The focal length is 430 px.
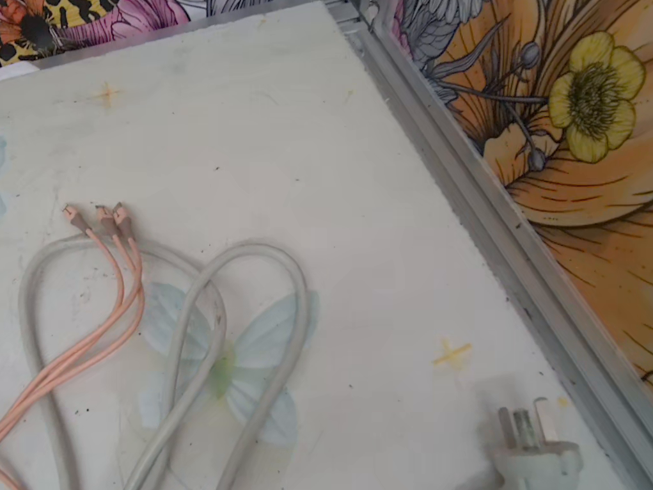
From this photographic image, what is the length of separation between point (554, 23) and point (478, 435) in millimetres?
241

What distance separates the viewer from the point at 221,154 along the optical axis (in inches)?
12.32

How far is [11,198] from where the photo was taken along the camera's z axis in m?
0.268

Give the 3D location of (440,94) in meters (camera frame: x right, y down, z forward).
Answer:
(0.091, -0.120, 0.438)

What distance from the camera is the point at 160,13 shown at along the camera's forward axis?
1.339 ft

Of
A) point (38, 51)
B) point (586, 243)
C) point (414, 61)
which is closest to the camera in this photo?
point (586, 243)

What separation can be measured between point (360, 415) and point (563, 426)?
9.9cm

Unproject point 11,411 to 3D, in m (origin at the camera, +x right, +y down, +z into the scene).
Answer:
(-0.168, 0.083, 0.190)

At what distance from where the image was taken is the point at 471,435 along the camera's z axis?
23.0cm

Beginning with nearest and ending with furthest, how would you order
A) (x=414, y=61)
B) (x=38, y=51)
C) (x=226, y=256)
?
(x=226, y=256)
(x=38, y=51)
(x=414, y=61)

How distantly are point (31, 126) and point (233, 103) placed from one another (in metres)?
0.161

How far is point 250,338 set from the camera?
239 mm

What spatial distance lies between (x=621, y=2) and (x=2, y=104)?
0.412 meters

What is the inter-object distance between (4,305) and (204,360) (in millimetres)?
139

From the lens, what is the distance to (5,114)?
12.23 inches

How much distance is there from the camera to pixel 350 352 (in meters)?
0.243

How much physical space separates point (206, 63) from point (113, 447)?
0.294 metres

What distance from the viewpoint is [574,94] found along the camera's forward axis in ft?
1.060

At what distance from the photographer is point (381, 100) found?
359 mm

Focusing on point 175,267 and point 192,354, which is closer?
point 192,354

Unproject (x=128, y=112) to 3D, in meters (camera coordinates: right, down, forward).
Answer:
(-0.158, -0.098, 0.326)

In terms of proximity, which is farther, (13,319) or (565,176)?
(565,176)

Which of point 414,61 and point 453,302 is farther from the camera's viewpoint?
point 414,61
